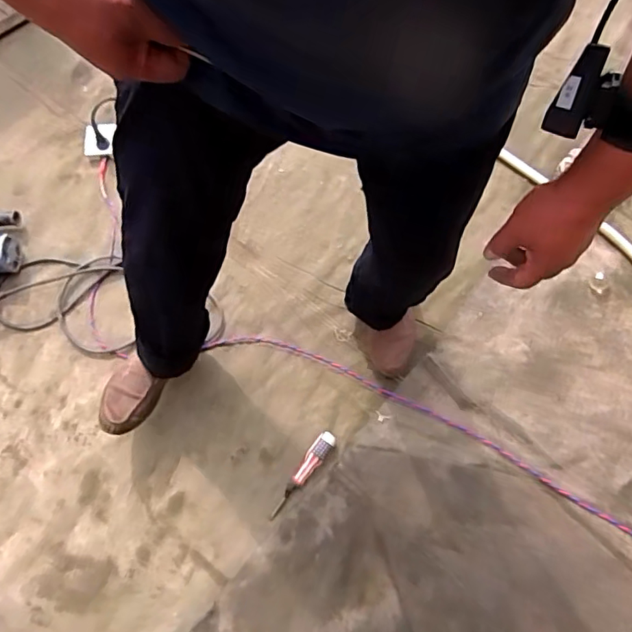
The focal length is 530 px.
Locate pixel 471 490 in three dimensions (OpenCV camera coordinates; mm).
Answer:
(299, 335, 1016)

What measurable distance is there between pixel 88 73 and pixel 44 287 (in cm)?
59.3

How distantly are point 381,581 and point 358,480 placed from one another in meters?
0.177

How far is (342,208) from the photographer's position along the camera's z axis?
123.8 cm

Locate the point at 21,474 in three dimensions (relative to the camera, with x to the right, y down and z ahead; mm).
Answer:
(-569, 305, 1049)

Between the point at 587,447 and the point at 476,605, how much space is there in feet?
1.201

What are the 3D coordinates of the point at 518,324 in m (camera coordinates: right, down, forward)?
(0.438, 0.018, 1.126)

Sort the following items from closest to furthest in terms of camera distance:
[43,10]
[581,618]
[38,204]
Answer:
[43,10] < [581,618] < [38,204]

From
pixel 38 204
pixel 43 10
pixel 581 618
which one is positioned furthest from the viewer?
pixel 38 204

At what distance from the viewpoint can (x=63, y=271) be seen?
1.176 meters

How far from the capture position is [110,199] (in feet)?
4.097

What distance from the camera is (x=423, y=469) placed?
3.397 ft

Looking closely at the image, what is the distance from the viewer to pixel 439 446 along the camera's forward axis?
1.044 m

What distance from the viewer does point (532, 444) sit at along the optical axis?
104.5 cm

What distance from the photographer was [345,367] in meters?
1.114

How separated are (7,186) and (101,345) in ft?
1.578

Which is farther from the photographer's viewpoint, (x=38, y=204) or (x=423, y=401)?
(x=38, y=204)

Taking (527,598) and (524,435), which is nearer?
(527,598)

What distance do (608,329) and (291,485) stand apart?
29.56 inches

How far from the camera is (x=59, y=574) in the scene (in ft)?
3.186

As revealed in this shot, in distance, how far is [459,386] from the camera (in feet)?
3.564

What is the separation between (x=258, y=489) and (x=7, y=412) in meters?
0.530
